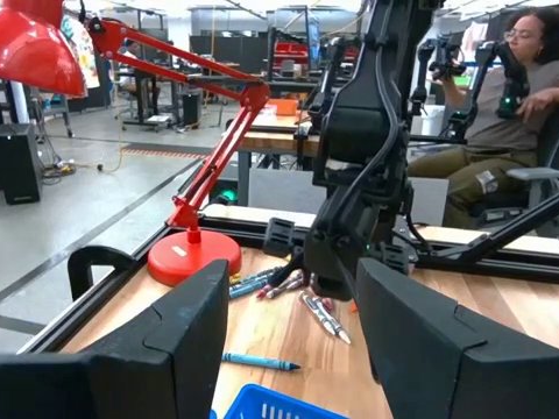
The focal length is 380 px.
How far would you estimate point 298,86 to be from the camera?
2685 mm

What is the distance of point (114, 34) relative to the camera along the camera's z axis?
0.42 m

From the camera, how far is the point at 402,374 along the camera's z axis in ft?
0.27

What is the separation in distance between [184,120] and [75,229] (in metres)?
3.55

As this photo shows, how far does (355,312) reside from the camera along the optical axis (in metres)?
0.51

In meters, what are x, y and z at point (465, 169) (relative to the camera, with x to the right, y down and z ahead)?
(0.777, -0.168, 1.617)

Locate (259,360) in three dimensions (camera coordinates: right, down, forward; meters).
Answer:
(-0.023, 0.165, 0.410)

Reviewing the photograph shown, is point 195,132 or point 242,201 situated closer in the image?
point 242,201

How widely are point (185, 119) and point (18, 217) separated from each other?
3425 mm

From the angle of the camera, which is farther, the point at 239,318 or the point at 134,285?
the point at 134,285

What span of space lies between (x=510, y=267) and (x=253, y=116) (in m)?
0.47

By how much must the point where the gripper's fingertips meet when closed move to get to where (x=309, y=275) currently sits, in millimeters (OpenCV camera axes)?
(34, 67, 389)

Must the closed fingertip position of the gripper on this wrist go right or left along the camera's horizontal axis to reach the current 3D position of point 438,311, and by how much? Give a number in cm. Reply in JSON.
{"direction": "right", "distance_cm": 2.6}

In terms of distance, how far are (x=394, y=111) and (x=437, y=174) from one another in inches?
57.67

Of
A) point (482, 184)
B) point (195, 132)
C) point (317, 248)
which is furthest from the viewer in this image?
point (195, 132)

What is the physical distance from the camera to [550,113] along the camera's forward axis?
62.69 inches

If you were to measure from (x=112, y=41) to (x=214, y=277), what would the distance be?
0.43m

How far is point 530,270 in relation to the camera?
602 millimetres

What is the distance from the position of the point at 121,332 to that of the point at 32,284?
2344 millimetres

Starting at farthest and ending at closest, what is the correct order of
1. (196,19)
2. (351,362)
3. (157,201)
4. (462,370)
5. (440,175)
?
(196,19)
(157,201)
(440,175)
(351,362)
(462,370)

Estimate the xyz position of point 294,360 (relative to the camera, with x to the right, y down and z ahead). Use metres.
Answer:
(0.016, 0.169, 0.422)

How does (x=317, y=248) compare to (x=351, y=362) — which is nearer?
(x=317, y=248)

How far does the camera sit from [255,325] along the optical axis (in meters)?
0.47

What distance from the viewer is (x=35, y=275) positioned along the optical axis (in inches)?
80.71

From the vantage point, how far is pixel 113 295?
511 millimetres

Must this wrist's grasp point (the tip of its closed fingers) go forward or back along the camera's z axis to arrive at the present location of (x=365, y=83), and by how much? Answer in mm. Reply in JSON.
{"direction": "forward", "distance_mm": 264}

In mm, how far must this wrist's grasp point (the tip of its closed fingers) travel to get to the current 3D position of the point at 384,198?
272
